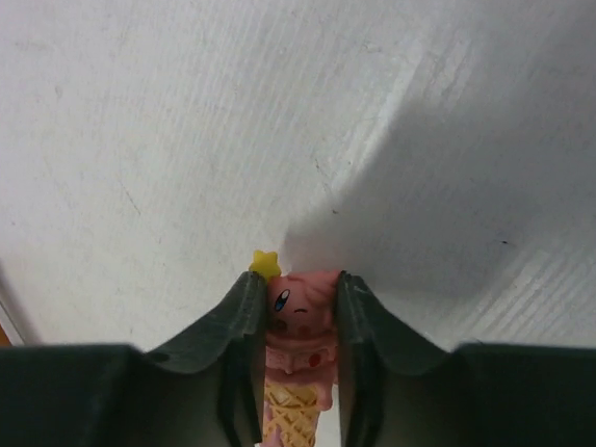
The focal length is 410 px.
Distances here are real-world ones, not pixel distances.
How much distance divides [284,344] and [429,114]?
8.5 centimetres

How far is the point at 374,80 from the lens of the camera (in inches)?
5.10

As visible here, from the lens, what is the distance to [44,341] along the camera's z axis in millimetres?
282

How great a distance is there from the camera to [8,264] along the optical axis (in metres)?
0.27

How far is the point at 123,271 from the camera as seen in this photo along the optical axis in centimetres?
21.9

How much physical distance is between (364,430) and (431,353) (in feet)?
0.06

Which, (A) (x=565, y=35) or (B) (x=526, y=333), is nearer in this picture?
(A) (x=565, y=35)

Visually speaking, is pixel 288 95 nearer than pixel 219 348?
No

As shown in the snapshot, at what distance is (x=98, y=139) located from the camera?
0.637 ft

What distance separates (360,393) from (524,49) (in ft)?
0.33

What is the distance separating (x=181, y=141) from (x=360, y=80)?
0.267 ft

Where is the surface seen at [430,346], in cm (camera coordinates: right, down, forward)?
(2.5, 2.3, 7.6)

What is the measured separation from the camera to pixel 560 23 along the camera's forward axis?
10.4 centimetres

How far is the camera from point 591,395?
31 millimetres

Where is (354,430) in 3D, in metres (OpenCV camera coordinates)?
(0.012, 0.043, 0.085)

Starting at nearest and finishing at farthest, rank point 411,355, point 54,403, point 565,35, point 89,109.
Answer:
point 54,403 → point 411,355 → point 565,35 → point 89,109

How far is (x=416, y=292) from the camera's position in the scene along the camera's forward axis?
0.487 feet

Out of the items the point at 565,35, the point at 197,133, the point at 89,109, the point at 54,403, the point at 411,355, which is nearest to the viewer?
the point at 54,403

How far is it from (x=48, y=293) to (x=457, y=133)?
0.26 meters

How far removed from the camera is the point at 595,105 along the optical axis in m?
0.11

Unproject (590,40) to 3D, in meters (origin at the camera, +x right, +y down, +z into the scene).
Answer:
(0.076, -0.048, 0.102)

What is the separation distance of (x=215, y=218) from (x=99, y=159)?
0.07 metres

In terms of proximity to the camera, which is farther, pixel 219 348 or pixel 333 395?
pixel 333 395
